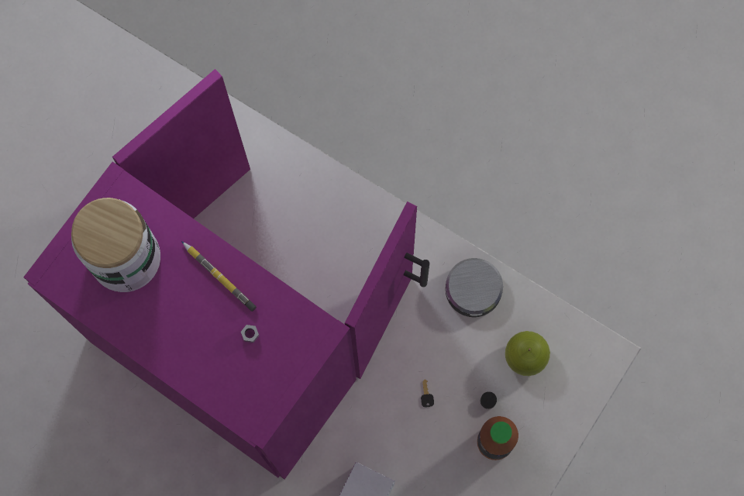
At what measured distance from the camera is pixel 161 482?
2.460m

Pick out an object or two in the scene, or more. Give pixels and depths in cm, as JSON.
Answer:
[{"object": "pen", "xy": [220, 277], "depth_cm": 205.5}, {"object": "nut", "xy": [246, 329], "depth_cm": 203.9}]

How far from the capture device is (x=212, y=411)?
2028 mm

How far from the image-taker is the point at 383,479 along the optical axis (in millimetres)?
2405

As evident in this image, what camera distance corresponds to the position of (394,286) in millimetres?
2298

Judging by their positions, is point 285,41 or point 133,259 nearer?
point 133,259

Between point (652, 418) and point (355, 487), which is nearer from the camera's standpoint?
point (355, 487)

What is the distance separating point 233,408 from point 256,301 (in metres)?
0.135

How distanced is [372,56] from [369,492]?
1376mm

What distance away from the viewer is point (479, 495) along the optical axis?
2.452 meters

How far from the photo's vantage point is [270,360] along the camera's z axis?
2041 millimetres

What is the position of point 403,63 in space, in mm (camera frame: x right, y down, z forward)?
(66, -391, 3548)

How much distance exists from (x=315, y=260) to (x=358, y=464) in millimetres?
323

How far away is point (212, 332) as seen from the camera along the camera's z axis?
2049 mm

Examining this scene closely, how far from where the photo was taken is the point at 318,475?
2461 millimetres

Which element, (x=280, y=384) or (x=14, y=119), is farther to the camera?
(x=14, y=119)

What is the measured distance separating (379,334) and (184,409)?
12.17 inches

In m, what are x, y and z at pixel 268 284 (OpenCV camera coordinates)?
(-0.127, 0.044, 2.061)
